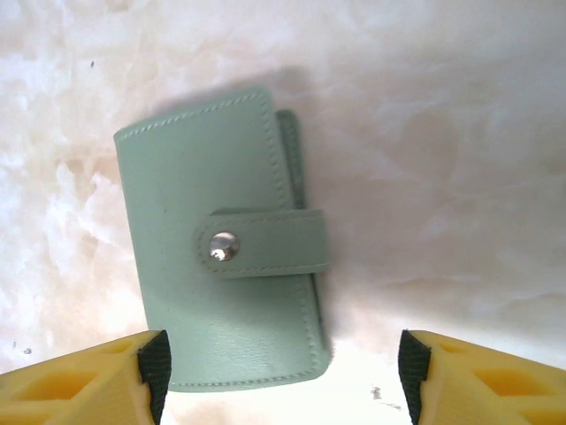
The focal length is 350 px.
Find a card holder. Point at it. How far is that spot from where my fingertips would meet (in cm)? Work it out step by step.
Where the fingertips would meet: pixel (285, 347), depth: about 9.3 cm
Card holder: pixel (231, 247), depth: about 12.2 cm
Forward = object depth - fingertip depth = 12.2 - 9.3 = 2.9 cm
Right of the fingertips: about -1.9 cm
Down from the fingertips: about -2.4 cm
Total distance = sqrt(forward^2 + right^2 + down^2) = sqrt(2.9^2 + (-1.9)^2 + (-2.4)^2) = 4.2 cm
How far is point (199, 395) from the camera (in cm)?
15.4
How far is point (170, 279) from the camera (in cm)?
13.6
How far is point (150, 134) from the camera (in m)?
0.134
